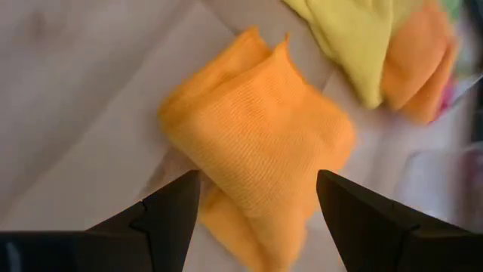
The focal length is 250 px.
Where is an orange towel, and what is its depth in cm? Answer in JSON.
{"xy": [419, 60], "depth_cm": 23.0}
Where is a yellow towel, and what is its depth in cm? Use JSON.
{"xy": [262, 132], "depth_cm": 14.7}
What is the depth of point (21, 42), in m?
0.12
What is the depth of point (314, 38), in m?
0.24
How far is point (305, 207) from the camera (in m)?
0.16
